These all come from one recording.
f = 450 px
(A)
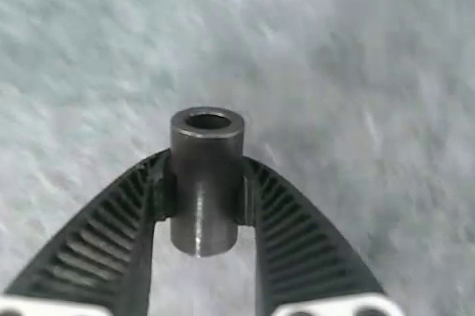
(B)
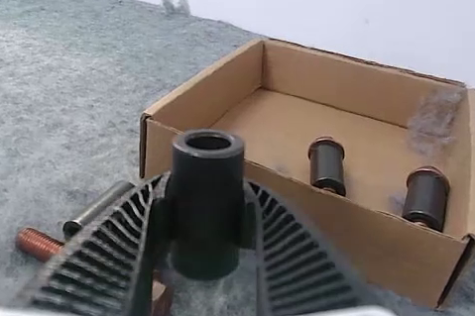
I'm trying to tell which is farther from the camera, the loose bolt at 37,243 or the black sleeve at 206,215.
the loose bolt
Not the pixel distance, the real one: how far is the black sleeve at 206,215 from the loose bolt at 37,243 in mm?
118 millimetres
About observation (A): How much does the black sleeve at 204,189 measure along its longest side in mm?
39 millimetres
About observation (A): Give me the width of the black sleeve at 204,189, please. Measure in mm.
18 millimetres
